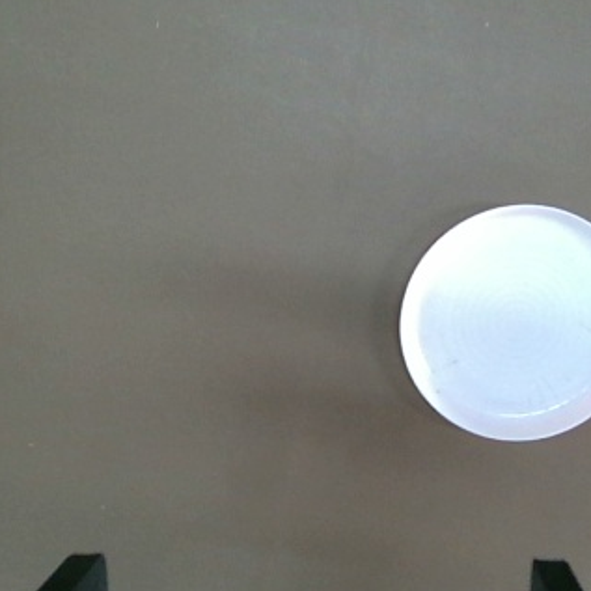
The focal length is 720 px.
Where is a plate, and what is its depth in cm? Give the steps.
Pixel: (521, 321)
Edge pixels: (521, 206), (521, 440)
Span in the image = 440 - 206 = 234 px
Physical span ≈ 18.4 cm
Depth = focal length × physical span / span in the image = 720 × 18.4 / 234 = 56.6 cm
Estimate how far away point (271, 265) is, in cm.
56.3
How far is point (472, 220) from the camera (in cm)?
53.8
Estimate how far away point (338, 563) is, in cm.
61.5
